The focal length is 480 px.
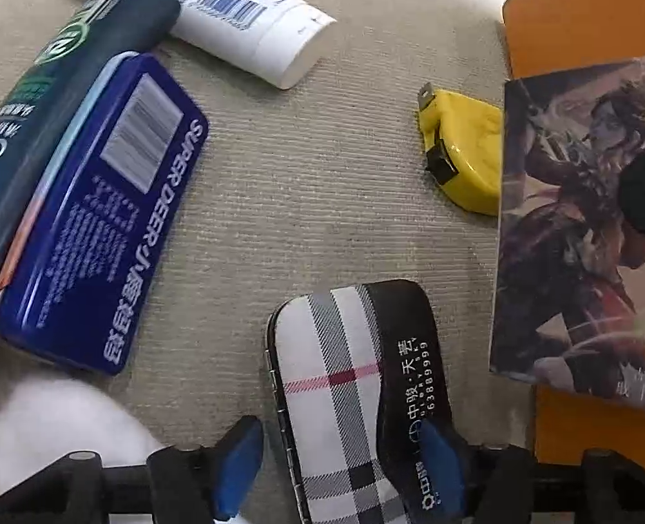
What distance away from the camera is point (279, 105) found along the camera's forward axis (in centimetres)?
16.7

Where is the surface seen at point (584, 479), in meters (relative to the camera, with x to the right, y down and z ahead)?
(0.049, 0.040, 0.073)

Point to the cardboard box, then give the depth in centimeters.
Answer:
[569,30], 19.2 centimeters

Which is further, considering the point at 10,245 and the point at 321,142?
the point at 321,142

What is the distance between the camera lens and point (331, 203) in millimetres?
159

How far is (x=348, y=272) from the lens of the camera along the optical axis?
152mm

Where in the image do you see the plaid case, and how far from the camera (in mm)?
[345, 397], 126 mm

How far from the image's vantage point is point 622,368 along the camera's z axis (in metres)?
0.089

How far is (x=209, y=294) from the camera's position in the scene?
0.135 metres

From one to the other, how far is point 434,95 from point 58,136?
0.140 metres

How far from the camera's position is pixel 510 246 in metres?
0.120

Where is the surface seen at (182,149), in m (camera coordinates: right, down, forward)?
(-0.042, -0.034, 0.134)

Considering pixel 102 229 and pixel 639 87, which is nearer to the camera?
pixel 639 87

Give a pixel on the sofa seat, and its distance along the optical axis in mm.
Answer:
(312, 191), 158 mm

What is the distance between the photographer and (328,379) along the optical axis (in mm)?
127

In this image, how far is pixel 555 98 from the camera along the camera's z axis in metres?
0.110

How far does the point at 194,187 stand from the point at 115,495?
0.313ft

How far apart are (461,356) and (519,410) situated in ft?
0.114

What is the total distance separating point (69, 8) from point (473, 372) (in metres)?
0.212

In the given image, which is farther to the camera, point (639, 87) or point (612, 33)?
point (612, 33)
